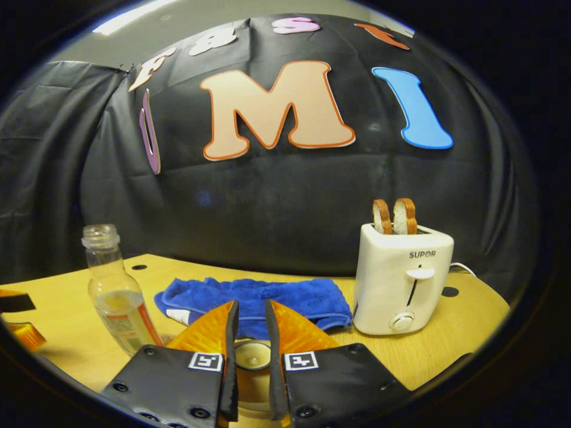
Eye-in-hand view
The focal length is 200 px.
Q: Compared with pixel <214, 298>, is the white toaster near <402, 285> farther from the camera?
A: No.
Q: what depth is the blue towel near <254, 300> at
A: About 29.4cm.
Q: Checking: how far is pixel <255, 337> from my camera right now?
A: About 21.0cm.
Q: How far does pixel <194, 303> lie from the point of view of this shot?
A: About 26.0cm.
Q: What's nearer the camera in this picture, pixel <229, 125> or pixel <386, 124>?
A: Pixel <386, 124>.
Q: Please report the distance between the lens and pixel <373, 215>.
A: About 39.2cm.
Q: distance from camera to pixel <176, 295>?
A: About 28.5cm.
